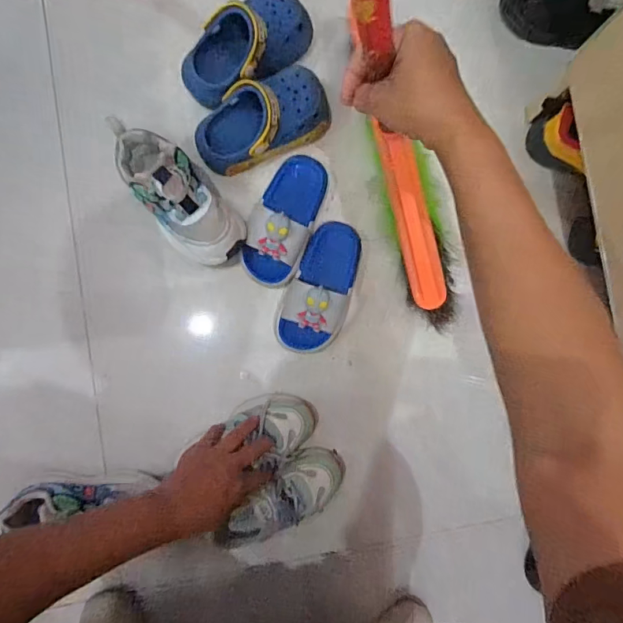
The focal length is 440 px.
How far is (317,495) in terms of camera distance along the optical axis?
520mm

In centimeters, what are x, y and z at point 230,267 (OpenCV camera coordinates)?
(-10.4, -5.6, 56.6)

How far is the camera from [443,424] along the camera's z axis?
567 millimetres

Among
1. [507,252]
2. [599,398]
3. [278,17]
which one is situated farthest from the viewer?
[278,17]

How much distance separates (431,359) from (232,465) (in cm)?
28.4

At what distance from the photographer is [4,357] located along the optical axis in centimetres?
54.3

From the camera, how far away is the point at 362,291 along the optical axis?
581mm

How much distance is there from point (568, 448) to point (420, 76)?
25.0 cm

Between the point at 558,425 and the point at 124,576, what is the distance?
54.1 centimetres

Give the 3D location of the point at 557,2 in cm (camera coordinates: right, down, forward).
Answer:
(31.8, -39.9, 57.0)

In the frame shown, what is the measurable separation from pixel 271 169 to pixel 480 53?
351mm

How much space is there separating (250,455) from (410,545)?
0.255 m

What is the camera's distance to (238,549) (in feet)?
1.724

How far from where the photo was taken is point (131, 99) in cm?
57.4

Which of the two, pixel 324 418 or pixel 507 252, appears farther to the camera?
pixel 324 418

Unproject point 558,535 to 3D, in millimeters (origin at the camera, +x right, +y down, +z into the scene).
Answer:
(130, 118, 223)

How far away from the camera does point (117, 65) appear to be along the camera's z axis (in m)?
0.576

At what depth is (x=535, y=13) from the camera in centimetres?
58.8

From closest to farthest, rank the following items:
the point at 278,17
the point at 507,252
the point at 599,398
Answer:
the point at 599,398
the point at 507,252
the point at 278,17

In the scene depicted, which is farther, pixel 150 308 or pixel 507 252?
pixel 150 308

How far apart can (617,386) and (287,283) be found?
0.390 metres

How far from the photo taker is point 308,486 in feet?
1.686

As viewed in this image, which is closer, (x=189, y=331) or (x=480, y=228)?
(x=480, y=228)
